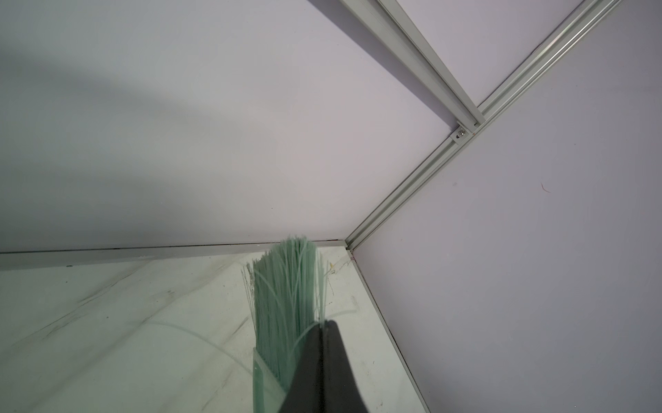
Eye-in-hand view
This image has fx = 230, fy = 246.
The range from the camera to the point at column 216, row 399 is 27.8 cm.
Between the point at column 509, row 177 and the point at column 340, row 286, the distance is 38.6 cm.
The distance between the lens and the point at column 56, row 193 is 24.0 cm.
